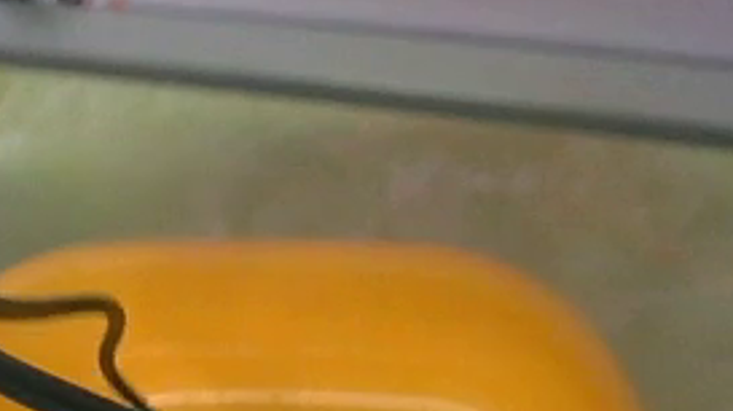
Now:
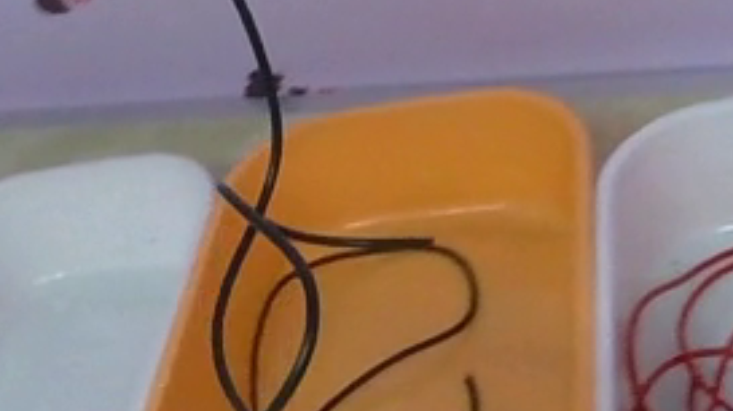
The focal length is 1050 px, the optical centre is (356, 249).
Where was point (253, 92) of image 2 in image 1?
out of view
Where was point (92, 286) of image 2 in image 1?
out of view
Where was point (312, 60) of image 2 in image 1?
out of view
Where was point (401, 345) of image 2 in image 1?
out of view
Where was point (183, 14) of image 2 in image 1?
out of view
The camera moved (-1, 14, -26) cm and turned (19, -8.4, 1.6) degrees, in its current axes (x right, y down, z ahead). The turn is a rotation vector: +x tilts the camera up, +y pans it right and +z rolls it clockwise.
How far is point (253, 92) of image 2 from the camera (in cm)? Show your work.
Same point in image 1: out of view, so can't triangulate
Depth by eye ≈ 66.5 cm
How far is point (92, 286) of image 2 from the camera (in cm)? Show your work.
Same point in image 1: out of view, so can't triangulate
Depth by eye ≈ 54.8 cm
